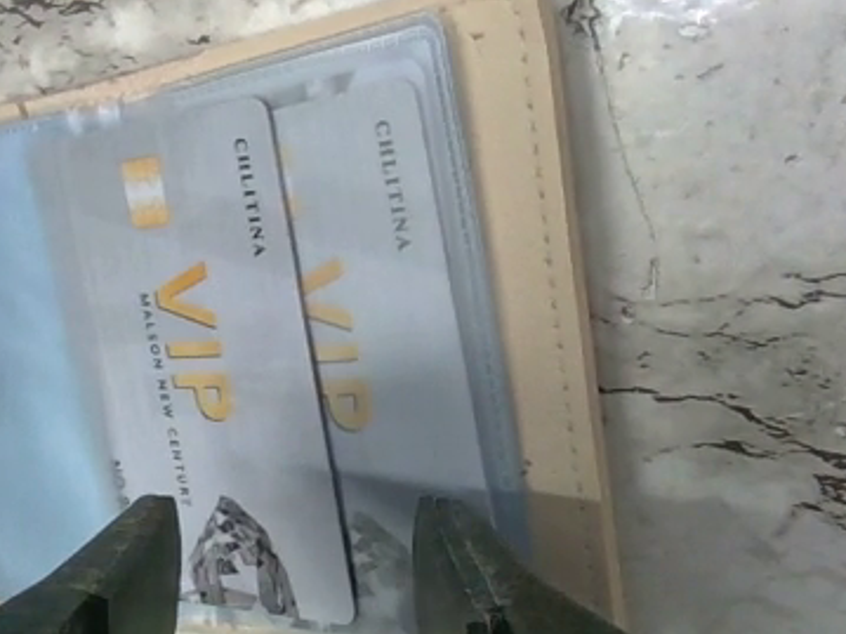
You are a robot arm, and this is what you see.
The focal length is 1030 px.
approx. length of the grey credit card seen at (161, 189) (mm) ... 89
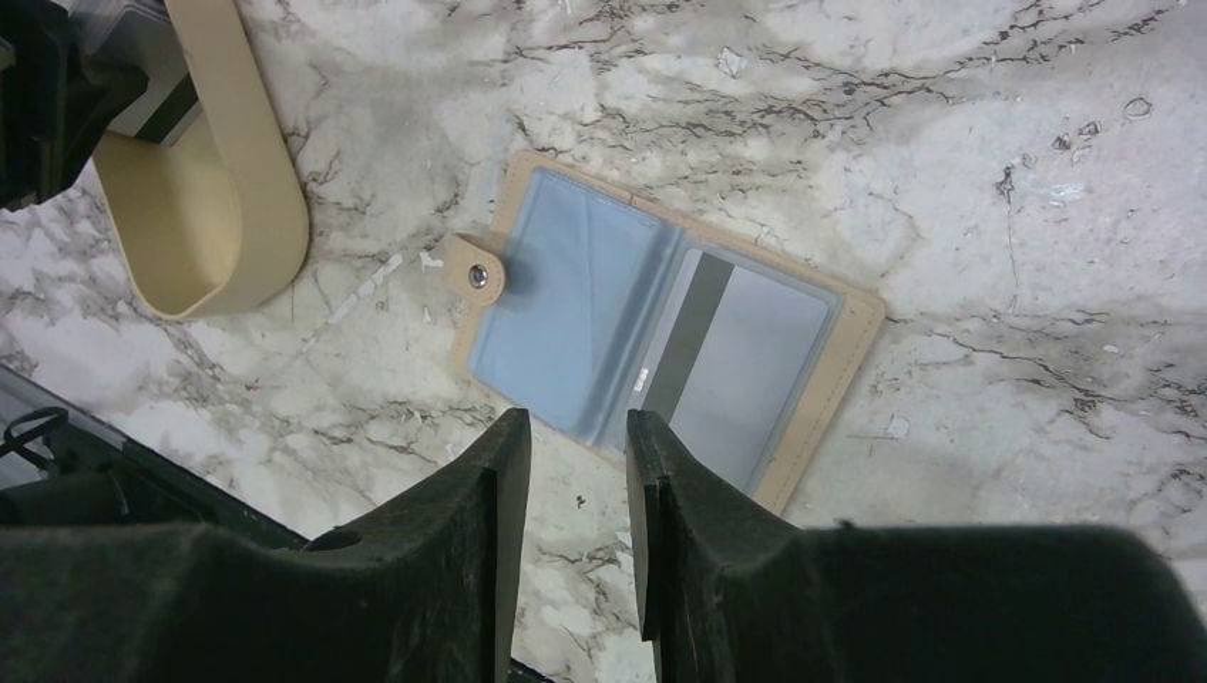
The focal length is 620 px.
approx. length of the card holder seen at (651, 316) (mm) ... 163
